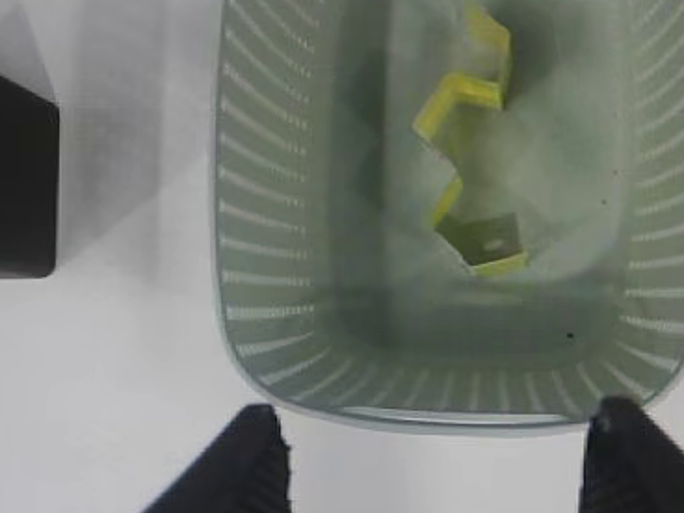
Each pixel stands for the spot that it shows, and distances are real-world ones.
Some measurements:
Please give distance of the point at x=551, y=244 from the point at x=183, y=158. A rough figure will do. Around 16 cm.
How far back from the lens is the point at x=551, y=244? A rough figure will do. Depth: 36 cm.
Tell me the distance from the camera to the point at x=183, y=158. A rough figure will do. Close to 39 cm.
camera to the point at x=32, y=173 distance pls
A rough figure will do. 38 cm, roughly.
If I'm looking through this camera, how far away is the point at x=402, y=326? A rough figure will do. About 36 cm.
